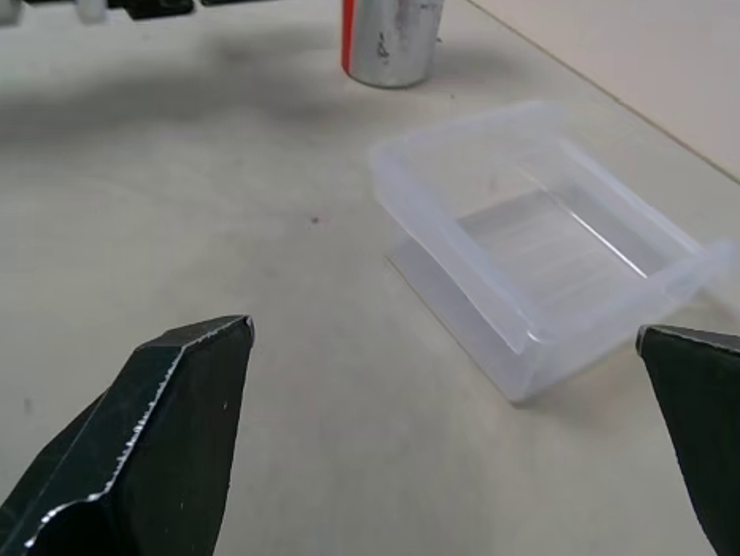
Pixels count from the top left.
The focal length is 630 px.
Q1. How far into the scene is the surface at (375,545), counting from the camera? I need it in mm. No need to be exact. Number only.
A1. 170

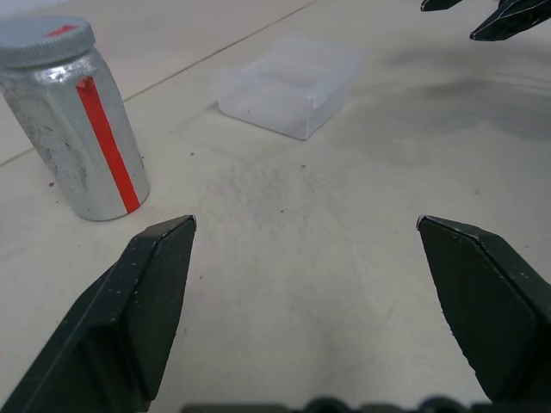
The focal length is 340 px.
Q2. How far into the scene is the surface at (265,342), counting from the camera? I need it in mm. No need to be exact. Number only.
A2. 161

